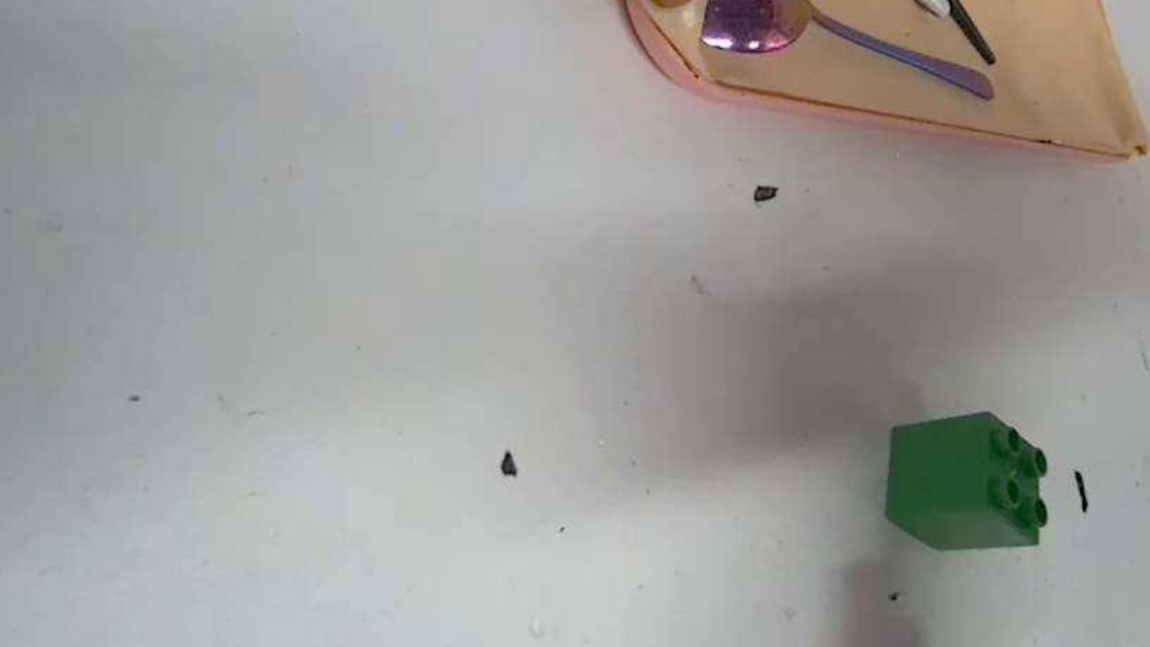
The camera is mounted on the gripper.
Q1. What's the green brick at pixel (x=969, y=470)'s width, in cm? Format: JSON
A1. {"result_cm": 4.8}

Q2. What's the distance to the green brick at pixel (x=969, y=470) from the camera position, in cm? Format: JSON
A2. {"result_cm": 31.0}

